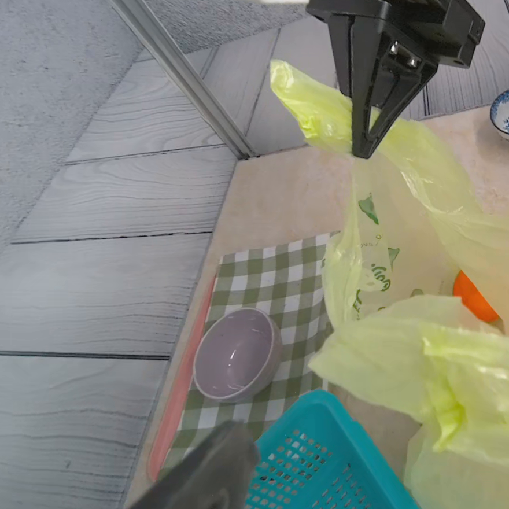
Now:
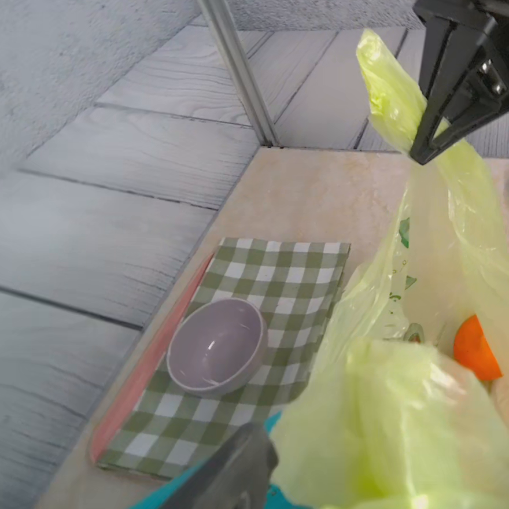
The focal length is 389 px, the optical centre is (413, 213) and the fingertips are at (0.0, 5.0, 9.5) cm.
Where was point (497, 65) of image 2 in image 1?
[404, 42]
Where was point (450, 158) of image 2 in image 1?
[392, 141]
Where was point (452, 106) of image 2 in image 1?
[376, 94]
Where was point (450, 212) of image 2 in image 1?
[410, 188]
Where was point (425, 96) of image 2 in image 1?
[349, 96]
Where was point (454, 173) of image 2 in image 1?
[401, 154]
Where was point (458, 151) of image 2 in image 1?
[398, 132]
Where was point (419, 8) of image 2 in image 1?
[314, 10]
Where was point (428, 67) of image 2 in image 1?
[342, 66]
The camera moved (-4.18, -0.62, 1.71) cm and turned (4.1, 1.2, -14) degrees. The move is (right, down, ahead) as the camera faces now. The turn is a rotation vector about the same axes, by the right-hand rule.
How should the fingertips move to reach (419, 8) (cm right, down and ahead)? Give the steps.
Same point in image 1: (314, 10)
Lens distortion: small
Without the rotation = (314, 10) rotated by (-4.1, -1.2, 14) degrees = (356, 25)
Disparity in x = 356 - 419 = -63 px
Pixels from centre = 356 - 413 = -57 px
Depth = (focal length * move right - pixels from centre * move ahead) / disparity = (389 * (-4.18) - (-57) * 1.71) / (-63) = (-1626.02 - (-97.47)) / (-63) = -1528.55 / (-63) = 24.3 cm
Right of the camera ≈ 0.3 cm
Down from the camera ≈ -12.0 cm
Offset = (right, down, depth) - fingertips = (0.3, -12.0, 24.3) - (0.0, 5.0, 9.5) = (0.3, -17.0, 14.8) cm
Between the fingers? no
